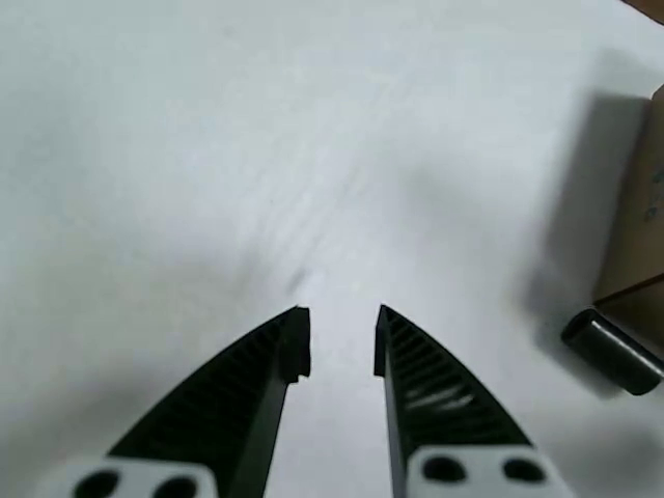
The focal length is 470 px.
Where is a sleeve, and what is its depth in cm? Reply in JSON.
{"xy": [613, 354], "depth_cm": 18.4}
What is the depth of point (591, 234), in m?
0.223
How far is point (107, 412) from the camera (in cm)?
15.0
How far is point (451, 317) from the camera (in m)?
0.189
